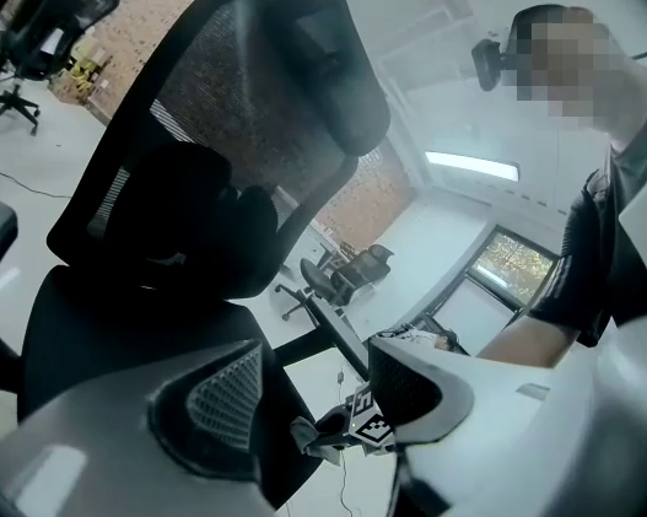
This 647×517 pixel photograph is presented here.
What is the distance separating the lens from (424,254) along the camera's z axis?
2.493 meters

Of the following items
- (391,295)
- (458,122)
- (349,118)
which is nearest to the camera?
(349,118)

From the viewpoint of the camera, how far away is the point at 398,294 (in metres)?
2.456

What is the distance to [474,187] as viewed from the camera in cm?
225.6

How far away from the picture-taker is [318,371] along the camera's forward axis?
144.3cm

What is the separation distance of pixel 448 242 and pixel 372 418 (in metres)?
2.731

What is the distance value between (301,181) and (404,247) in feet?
8.902

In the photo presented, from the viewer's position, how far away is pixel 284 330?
1565 mm

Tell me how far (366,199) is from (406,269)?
1.240 meters

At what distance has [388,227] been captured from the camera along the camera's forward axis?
3190 millimetres

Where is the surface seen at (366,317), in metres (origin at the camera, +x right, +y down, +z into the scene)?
(0.618, 0.849, 2.575)

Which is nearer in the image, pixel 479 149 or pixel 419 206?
pixel 479 149

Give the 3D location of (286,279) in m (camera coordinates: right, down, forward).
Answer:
(-0.472, 0.270, 2.342)

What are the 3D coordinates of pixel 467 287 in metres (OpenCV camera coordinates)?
(1.933, 0.406, 2.144)

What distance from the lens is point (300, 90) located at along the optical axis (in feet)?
0.916

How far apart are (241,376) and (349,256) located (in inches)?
110.64

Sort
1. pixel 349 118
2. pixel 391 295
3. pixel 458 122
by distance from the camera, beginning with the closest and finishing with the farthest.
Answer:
pixel 349 118, pixel 458 122, pixel 391 295

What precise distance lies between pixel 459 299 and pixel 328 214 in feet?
7.210

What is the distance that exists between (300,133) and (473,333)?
8.744 ft

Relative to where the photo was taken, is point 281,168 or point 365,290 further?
point 365,290

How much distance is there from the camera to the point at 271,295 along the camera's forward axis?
1.876 meters

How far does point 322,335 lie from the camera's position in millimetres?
422

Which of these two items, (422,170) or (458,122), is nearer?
(458,122)
